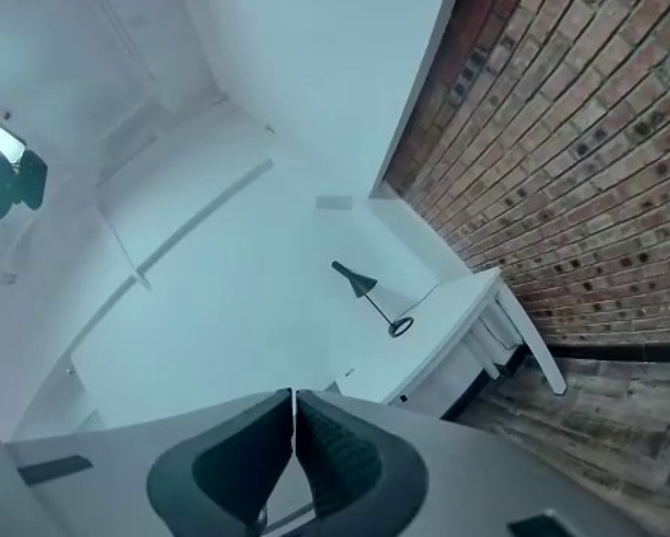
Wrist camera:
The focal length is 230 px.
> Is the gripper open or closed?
Closed, or very nearly
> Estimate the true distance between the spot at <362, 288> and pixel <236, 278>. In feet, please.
Around 2.4 feet.
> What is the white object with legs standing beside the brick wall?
A white table
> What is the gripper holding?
Nothing
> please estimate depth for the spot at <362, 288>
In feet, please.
Around 3.6 feet.
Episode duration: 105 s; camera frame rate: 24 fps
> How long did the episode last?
The episode lasted 105 seconds.
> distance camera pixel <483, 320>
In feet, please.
Around 3.7 feet.
